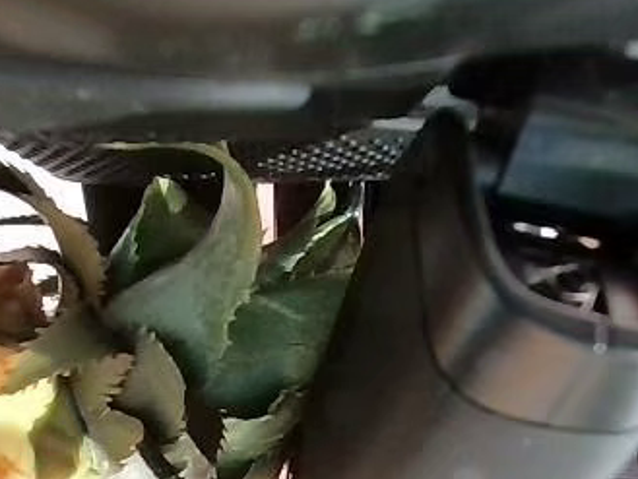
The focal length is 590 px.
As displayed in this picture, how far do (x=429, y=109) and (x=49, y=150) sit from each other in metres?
0.05

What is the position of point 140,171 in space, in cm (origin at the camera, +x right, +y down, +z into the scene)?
(-2.6, -1.0, 8.5)

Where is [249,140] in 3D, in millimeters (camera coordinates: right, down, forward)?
(-9, -12, 78)

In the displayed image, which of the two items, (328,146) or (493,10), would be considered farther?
(328,146)

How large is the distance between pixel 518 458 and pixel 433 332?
18 millimetres

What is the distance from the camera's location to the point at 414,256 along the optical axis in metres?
0.06

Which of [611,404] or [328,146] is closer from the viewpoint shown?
[611,404]

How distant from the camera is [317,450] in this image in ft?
0.26

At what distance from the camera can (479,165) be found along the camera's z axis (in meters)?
0.06

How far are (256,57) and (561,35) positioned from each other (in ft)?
0.09

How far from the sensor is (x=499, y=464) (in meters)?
0.06

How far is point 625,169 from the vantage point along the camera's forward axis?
58mm

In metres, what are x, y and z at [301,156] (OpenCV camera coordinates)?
(-0.003, -0.011, 0.084)

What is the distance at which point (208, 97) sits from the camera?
0.06 metres

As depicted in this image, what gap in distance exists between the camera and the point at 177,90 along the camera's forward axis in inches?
2.47

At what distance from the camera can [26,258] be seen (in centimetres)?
9.1

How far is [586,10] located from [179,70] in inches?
1.43

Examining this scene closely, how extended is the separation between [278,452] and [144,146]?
4.9 cm

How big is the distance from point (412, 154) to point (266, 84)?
0.02 m

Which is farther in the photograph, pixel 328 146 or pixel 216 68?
pixel 328 146

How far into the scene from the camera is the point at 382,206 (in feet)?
0.23
